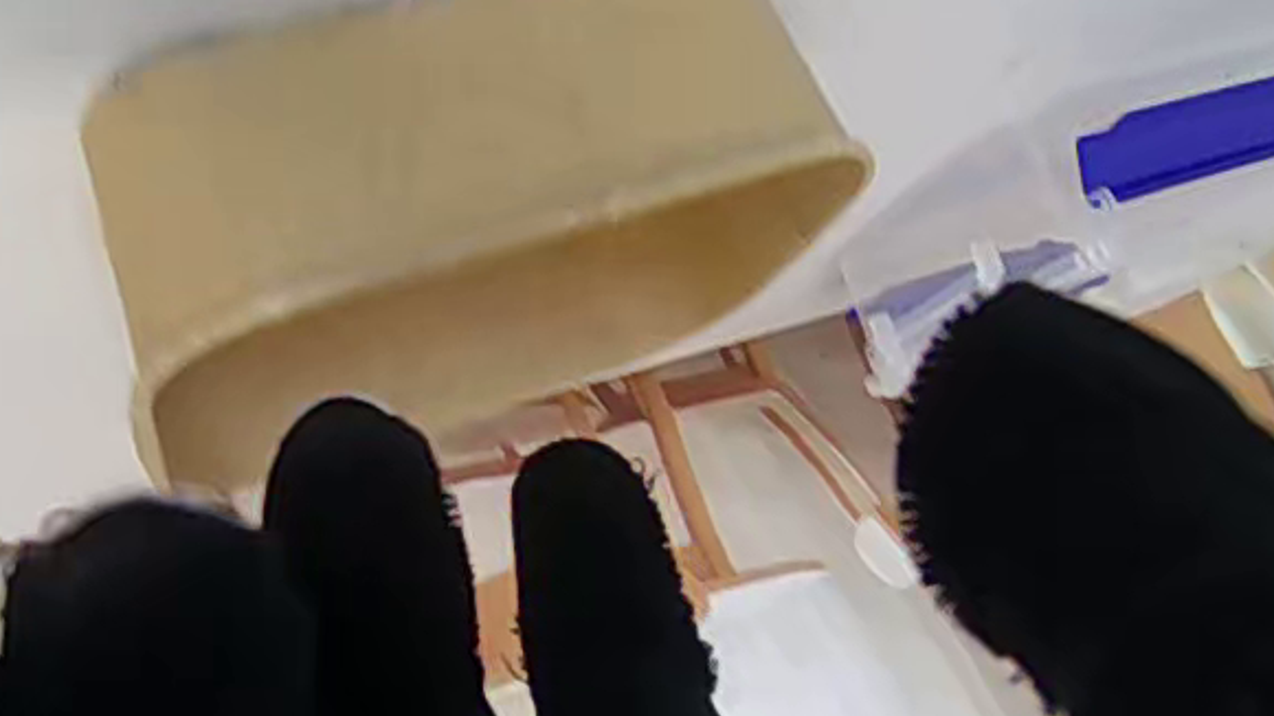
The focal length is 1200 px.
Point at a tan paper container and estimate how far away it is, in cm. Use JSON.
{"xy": [451, 189], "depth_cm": 21.8}
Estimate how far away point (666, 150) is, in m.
0.23
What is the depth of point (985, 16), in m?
0.35
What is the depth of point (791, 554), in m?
0.69
